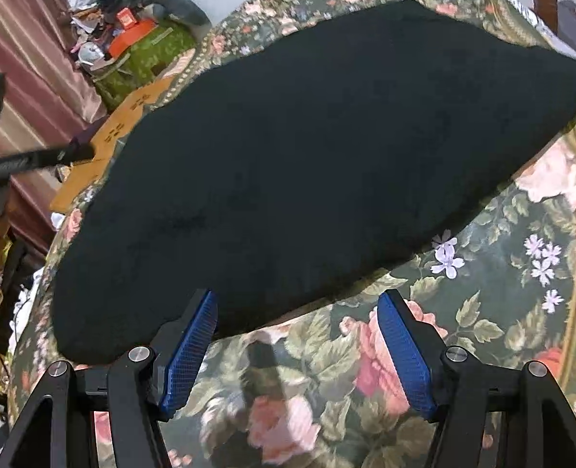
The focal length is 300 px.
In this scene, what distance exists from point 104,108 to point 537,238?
82.27 inches

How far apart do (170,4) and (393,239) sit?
5.758 feet

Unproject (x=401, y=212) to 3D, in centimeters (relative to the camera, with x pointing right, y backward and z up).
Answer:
(5.8, -14.4, 1.1)

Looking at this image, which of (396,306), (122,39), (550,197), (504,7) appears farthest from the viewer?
(122,39)

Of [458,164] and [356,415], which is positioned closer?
[356,415]

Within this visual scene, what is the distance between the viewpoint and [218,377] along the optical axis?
0.452ft

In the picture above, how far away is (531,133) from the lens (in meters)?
0.129

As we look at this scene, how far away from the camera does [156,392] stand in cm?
6.4

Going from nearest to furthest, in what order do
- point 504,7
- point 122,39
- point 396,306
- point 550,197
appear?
1. point 396,306
2. point 550,197
3. point 504,7
4. point 122,39

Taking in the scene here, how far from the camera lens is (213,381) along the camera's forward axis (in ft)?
0.447

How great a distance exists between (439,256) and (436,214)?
1.01 inches

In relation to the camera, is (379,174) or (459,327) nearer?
(459,327)

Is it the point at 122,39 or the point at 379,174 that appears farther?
the point at 122,39

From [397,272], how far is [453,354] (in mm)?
84

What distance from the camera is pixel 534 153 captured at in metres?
0.133

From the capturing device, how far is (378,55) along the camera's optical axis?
0.213 m

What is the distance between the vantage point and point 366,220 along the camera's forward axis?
0.147 m

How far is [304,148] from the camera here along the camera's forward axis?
182mm

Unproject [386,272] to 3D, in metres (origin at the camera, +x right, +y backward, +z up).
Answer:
(0.053, -0.154, -0.021)

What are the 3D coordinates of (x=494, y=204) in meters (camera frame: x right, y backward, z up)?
(0.121, -0.144, 0.016)

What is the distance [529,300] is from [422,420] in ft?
0.279

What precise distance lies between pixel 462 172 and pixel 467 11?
0.431 m

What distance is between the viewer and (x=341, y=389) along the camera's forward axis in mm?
125
